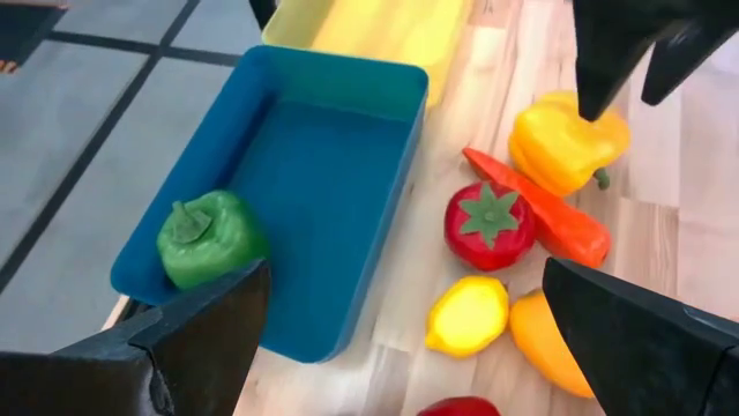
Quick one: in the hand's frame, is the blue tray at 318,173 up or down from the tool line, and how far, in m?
0.036 down
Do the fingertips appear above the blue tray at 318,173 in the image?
no
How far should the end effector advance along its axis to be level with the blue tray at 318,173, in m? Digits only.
0.265
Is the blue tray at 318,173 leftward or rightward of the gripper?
left
